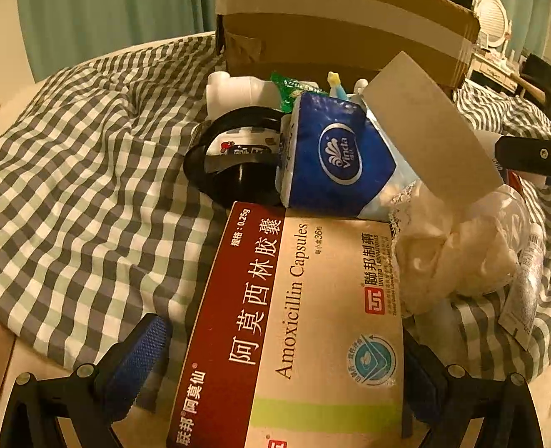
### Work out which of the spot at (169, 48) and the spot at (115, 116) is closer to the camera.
The spot at (115, 116)

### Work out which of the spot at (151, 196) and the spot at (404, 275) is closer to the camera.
The spot at (404, 275)

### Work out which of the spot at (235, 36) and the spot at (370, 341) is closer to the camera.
The spot at (370, 341)

